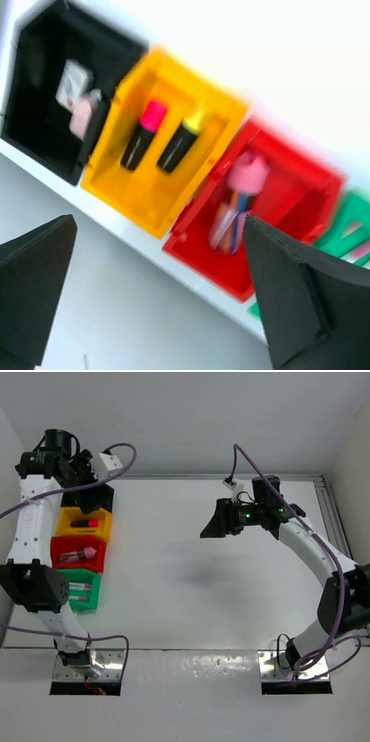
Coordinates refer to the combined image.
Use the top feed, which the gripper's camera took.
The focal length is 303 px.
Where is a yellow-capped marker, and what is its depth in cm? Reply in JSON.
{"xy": [182, 139], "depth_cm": 36.5}
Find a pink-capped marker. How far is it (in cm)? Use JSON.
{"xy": [142, 135], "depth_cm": 38.0}
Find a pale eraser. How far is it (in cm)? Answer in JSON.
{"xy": [73, 84], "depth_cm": 38.0}
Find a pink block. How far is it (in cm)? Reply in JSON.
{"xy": [81, 115], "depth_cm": 36.9}
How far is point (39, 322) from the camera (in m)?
0.111
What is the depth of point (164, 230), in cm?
36.1
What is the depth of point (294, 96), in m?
0.321
